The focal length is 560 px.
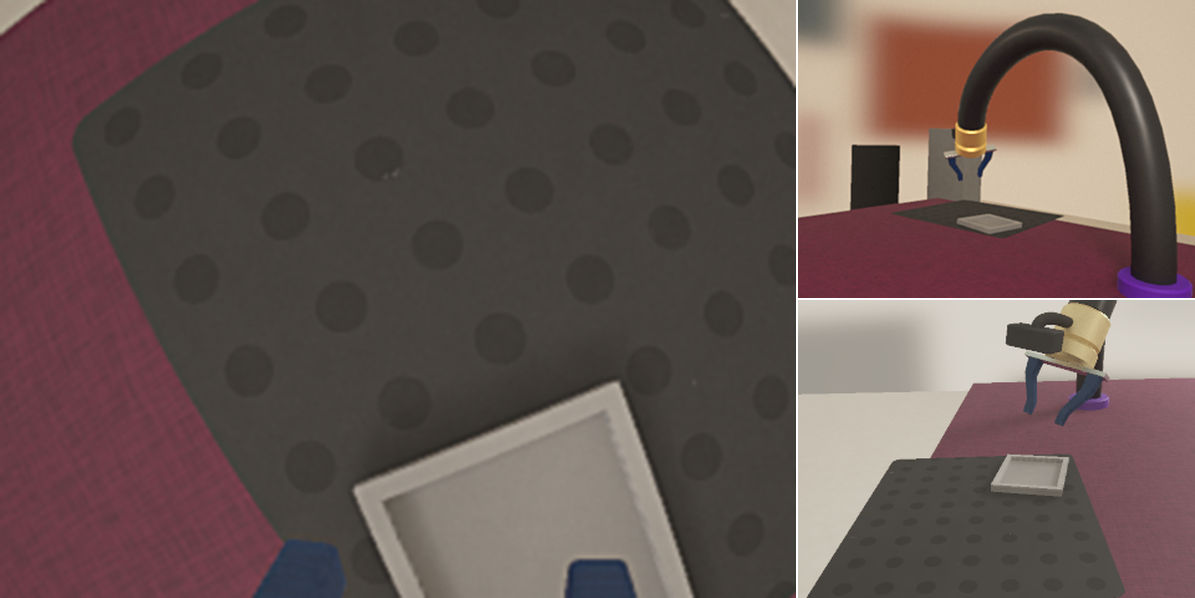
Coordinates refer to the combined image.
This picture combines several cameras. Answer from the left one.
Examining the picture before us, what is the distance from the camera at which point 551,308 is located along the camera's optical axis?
0.630 ft

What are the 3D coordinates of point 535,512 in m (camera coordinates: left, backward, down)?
(-0.046, -0.177, 0.073)

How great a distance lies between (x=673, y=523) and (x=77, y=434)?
233 mm

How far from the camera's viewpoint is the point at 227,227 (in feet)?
0.67

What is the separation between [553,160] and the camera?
202 mm

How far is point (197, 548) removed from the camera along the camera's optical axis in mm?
184

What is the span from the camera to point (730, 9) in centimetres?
21.4

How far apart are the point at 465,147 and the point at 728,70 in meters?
0.13

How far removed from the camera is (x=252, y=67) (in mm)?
214

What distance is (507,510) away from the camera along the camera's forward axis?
0.18m

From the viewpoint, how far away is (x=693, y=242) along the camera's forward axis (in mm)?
194

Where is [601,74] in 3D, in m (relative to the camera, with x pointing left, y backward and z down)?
(-0.079, -0.208, -0.095)
